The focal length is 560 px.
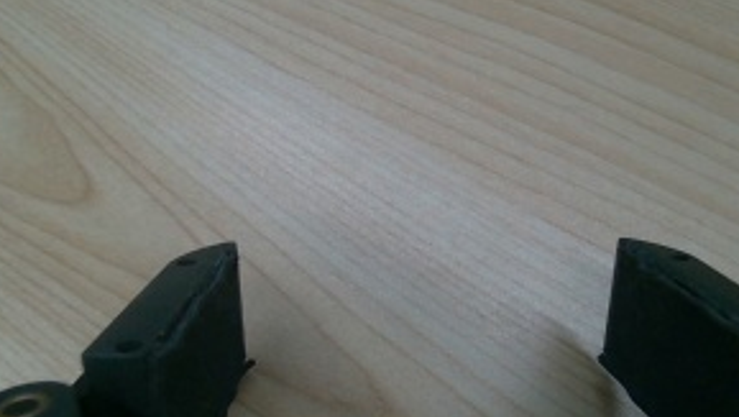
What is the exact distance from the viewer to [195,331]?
0.234 ft

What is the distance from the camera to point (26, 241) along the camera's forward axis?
0.118m

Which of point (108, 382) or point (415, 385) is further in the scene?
point (415, 385)

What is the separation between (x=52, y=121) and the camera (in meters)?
0.136

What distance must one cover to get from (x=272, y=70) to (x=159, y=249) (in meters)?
0.056

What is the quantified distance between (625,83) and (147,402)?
0.453 ft

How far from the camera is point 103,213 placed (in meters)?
0.123

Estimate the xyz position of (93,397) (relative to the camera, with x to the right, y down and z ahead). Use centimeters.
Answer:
(-3.1, 2.1, 6.1)

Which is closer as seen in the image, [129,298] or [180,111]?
[129,298]

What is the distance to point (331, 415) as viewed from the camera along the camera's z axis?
0.331 ft

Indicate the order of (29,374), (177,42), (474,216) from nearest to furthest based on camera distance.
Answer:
(29,374) → (474,216) → (177,42)

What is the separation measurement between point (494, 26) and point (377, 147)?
0.178 ft

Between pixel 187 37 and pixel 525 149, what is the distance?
0.307ft

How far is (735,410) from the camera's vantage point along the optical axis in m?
0.063

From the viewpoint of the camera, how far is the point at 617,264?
0.089 metres

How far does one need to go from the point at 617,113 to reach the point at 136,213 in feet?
0.389

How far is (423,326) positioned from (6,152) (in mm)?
104

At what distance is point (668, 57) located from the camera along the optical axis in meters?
0.153

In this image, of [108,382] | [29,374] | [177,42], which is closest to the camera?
[108,382]

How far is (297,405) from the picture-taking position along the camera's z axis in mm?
102

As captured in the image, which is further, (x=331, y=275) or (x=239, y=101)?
(x=239, y=101)

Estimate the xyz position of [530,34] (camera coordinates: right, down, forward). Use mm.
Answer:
(45, -48, 156)

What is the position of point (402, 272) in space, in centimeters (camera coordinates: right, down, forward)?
(0.7, 1.4, 11.7)
